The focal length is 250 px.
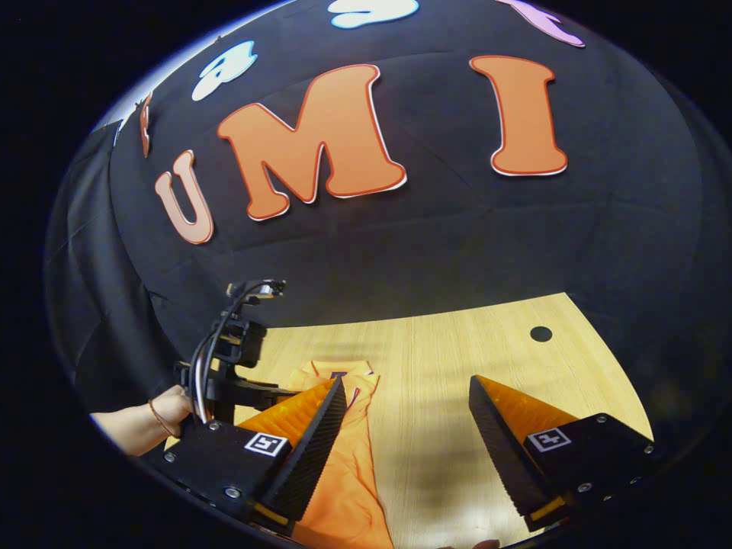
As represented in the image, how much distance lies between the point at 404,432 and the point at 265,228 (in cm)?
55.8

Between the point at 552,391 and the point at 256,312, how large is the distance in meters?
0.839

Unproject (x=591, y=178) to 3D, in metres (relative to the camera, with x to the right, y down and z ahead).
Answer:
(0.429, -0.226, 0.289)

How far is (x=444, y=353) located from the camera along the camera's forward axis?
499 mm

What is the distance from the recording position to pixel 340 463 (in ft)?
0.933

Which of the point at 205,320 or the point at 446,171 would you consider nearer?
the point at 446,171

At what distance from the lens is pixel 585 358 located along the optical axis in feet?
1.058

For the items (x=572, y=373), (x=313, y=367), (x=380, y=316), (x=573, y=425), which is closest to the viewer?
(x=573, y=425)

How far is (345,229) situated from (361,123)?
244 millimetres

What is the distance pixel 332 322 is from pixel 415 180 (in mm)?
509

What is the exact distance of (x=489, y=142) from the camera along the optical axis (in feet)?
1.055

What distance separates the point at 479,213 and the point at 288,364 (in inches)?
24.09

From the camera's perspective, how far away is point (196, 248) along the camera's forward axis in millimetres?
625

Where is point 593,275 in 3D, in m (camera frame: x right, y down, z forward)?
(0.582, -0.003, 0.431)

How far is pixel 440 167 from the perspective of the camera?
377 millimetres

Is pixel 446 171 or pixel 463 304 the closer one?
pixel 446 171

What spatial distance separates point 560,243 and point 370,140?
459 mm

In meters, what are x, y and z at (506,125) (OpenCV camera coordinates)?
(0.223, -0.291, 0.289)

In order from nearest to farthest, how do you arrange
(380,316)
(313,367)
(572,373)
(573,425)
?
(573,425) < (572,373) < (313,367) < (380,316)

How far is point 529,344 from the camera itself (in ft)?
1.410

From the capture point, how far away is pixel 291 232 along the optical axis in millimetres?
532

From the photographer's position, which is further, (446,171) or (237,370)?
(237,370)

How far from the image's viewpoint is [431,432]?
12.73 inches
